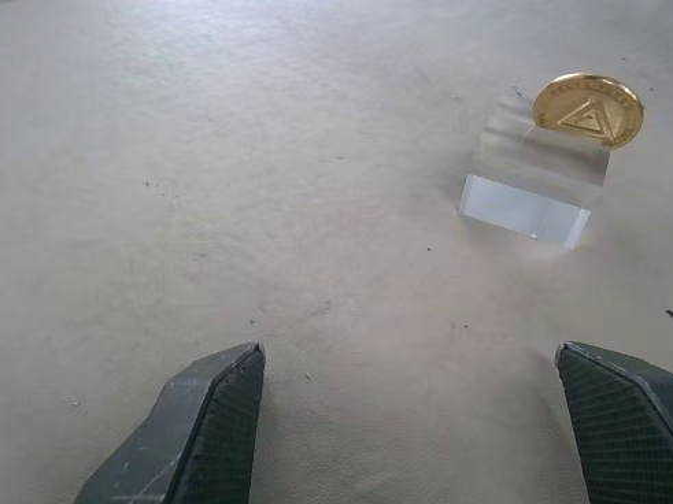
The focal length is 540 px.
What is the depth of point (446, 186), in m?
0.141
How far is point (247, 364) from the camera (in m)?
0.092
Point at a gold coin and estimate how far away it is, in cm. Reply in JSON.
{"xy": [588, 110], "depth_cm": 12.5}
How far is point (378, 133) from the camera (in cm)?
15.2
